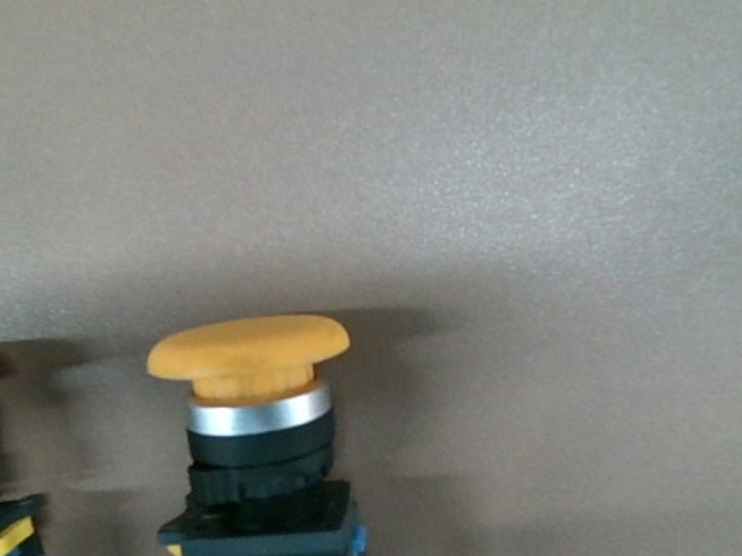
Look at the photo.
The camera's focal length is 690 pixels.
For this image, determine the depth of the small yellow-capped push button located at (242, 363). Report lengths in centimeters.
13.0 centimeters
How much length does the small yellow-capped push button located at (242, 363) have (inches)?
1.5 inches
